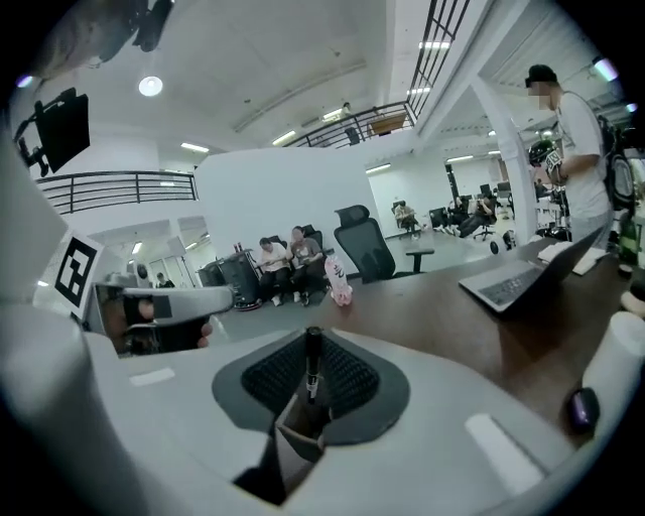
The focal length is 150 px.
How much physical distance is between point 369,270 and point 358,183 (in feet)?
5.226

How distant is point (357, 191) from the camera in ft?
7.281

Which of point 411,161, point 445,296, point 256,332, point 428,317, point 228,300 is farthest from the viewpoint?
point 411,161

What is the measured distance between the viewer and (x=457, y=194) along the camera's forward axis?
12.290 feet

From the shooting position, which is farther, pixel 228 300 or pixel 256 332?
pixel 256 332

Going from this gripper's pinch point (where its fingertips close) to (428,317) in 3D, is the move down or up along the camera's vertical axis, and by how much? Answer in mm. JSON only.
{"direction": "down", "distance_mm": 116}

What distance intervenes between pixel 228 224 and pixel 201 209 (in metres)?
1.137

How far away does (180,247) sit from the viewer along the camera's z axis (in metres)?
2.291

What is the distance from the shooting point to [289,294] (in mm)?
2850

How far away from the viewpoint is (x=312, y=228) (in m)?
2.499

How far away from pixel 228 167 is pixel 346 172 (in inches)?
97.70

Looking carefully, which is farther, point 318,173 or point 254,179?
point 254,179

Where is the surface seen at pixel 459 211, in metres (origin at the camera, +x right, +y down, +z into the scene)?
(3.595, -1.113, 3.048)

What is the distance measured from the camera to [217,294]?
0.118 metres

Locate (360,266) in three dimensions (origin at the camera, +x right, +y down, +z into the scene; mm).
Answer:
(305, 95, 1131)

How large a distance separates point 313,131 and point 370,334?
466.2 centimetres

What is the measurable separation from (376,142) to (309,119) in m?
4.127

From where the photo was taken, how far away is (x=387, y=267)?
126.2 cm

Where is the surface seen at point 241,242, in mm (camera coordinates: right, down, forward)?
(-1695, -252, 3057)

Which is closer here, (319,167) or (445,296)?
(445,296)

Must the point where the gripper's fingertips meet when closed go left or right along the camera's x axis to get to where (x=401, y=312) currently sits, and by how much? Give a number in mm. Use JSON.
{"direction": "right", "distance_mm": 245}

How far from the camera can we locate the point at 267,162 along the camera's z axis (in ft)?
8.042

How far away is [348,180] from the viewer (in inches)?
86.95

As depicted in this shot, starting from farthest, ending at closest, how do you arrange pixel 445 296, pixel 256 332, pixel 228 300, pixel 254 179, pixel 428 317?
pixel 254 179 → pixel 256 332 → pixel 445 296 → pixel 428 317 → pixel 228 300

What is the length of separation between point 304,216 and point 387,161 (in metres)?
3.364

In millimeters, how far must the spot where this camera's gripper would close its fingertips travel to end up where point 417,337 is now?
332

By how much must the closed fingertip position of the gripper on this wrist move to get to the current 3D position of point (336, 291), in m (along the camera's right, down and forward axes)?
(0.064, 0.082, 0.427)
